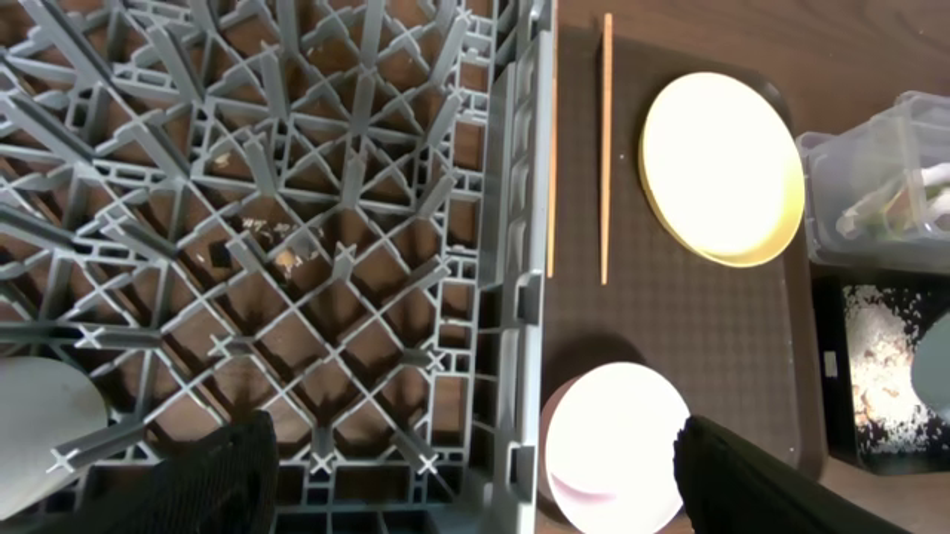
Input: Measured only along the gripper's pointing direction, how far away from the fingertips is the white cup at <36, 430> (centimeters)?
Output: approximately 9.0 centimeters
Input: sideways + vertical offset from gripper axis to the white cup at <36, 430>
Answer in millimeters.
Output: left: 199 millimeters, down: 89 millimeters
